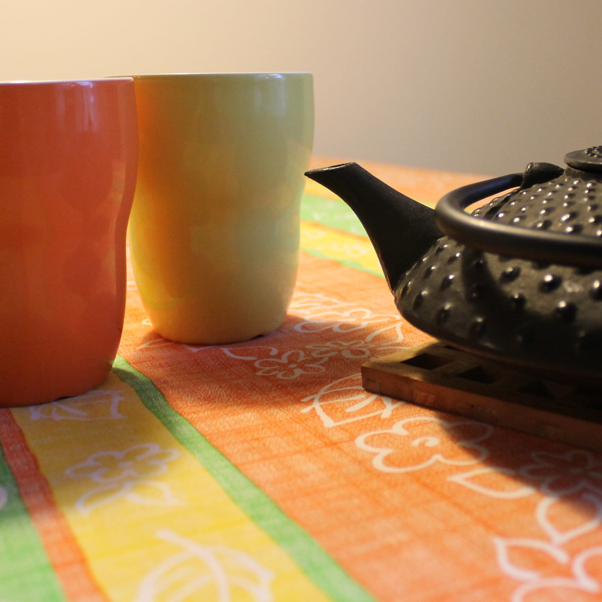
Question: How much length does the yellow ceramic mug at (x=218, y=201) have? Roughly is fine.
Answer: about 10 cm

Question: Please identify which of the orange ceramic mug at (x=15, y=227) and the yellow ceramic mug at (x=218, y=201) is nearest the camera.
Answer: the orange ceramic mug

